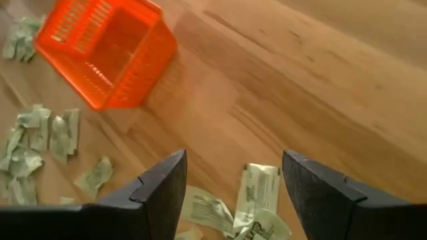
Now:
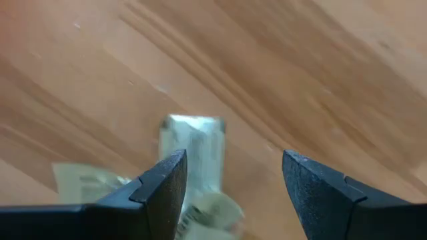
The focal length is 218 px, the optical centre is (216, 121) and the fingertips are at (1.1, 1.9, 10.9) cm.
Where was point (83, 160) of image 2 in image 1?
[198, 185]
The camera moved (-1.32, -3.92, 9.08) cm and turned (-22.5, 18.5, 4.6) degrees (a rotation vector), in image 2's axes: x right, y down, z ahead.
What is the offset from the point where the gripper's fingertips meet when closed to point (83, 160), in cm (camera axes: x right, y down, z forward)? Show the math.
In image 1: (198, 185)
Lens distortion: small
Corrected for the turn = (198, 185) rotated by (22.5, -18.5, -4.6) degrees = (126, 103)
Shift in y = 103 - 160 = -57 px
Pixels from centre = 103 - 121 = -18 px
Depth = (focal length * move down - pixels from centre * move ahead) / shift = (218 * (-3.92) - (-18) * 9.08) / (-57) = (-854.56 - (-163.44)) / (-57) = -691.12 / (-57) = 12.1 cm
Right of the camera = (x - centre x) * depth / focal length = (83 - 216) * 12.1 / 218 = -7.4 cm
Down from the camera = (y - centre y) * depth / focal length = (160 - 121) * 12.1 / 218 = 2.2 cm
From the fingertips = (right, down, depth) - fingertips = (-7.4, 2.2, 12.1) - (1.1, 1.9, 10.9) = (-8.5, 0.3, 1.2) cm
Would the fingertips close on that exact spot? no
